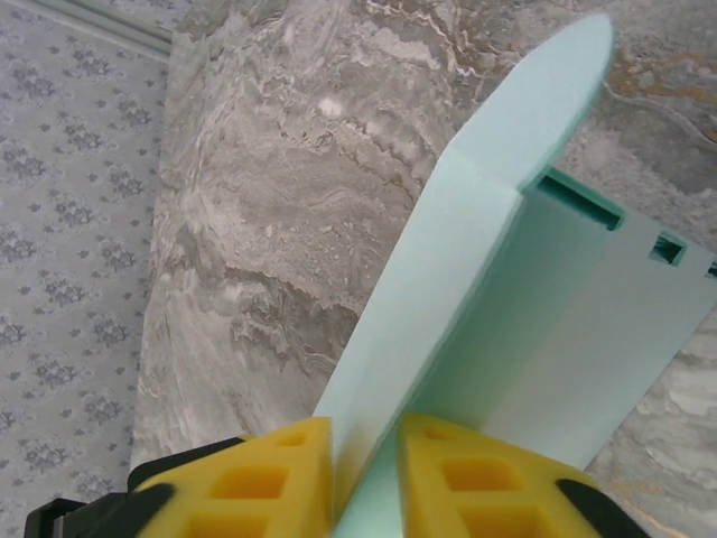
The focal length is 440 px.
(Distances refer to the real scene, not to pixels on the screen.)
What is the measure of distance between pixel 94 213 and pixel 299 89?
46.6 centimetres

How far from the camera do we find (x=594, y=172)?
171mm

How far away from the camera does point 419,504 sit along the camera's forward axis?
6.1cm

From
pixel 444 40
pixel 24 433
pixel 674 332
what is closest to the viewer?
pixel 674 332

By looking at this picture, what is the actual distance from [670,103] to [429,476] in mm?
160

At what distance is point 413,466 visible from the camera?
0.226ft

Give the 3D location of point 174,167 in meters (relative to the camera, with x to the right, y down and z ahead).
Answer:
(-0.253, -0.139, 0.592)

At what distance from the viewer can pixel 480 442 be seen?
2.99 inches

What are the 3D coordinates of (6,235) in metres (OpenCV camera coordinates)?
(-0.479, -0.045, 0.586)

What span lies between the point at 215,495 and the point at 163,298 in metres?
0.567

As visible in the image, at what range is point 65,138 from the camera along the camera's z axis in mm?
631

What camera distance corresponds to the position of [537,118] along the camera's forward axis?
66 millimetres

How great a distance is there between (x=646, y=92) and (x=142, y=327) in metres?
0.719

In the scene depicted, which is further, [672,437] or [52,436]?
[52,436]

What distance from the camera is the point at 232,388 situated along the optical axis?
396mm

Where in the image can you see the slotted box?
(482,280)

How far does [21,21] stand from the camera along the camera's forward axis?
0.602 meters

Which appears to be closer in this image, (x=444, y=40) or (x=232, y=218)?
(x=444, y=40)
